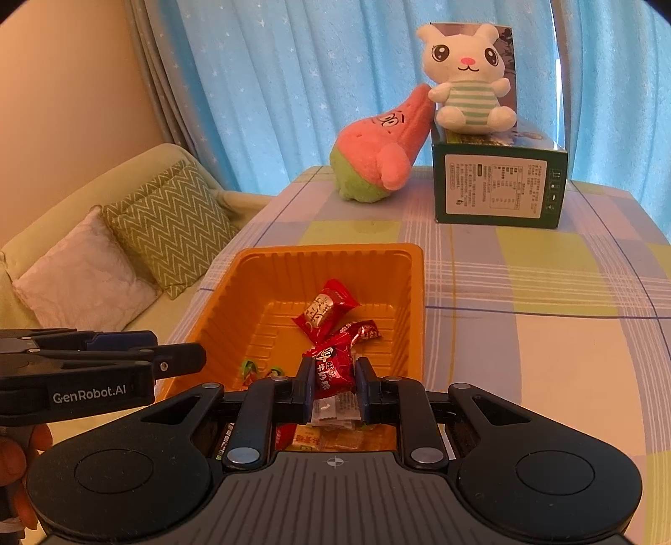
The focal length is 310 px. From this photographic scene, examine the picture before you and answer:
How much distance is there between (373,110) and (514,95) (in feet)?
1.44

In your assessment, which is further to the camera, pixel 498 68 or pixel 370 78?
pixel 370 78

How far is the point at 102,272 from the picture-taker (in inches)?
33.56

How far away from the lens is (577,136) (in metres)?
0.48

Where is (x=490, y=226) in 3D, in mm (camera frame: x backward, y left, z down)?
(-429, -237, -98)

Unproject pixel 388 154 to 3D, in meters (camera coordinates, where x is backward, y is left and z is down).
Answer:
(-0.458, -0.085, -0.215)

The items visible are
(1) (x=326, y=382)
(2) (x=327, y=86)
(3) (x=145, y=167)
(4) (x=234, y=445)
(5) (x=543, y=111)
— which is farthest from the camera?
(3) (x=145, y=167)

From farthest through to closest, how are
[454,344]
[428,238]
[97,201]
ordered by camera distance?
[97,201] → [428,238] → [454,344]

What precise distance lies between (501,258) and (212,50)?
3.943 ft

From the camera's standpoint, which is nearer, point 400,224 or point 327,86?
point 400,224

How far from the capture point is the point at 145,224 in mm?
924

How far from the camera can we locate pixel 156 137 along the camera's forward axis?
49.37 inches

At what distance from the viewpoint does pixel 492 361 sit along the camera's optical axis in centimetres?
27.4

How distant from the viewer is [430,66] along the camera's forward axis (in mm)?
350

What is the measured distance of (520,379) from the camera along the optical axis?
253mm

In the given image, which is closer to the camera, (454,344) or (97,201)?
(454,344)

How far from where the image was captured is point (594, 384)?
22.0 centimetres

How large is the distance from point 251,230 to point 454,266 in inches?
13.62

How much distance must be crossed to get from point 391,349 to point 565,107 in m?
0.62

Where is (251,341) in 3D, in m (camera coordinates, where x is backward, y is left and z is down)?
(-0.349, 0.094, 0.058)

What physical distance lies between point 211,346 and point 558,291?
0.40 meters

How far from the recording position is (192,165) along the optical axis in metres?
1.05

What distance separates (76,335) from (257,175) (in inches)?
46.61
